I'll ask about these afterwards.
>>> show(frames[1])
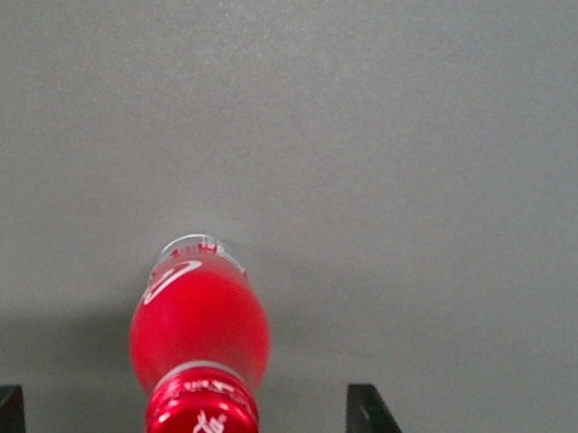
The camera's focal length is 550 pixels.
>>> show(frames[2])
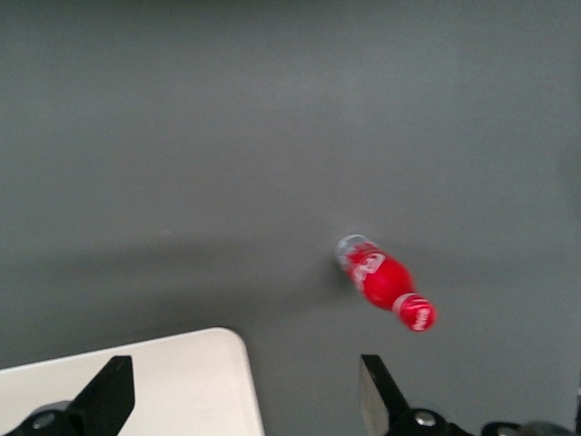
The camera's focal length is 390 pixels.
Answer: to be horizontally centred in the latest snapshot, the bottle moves left.
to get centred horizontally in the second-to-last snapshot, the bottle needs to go right.
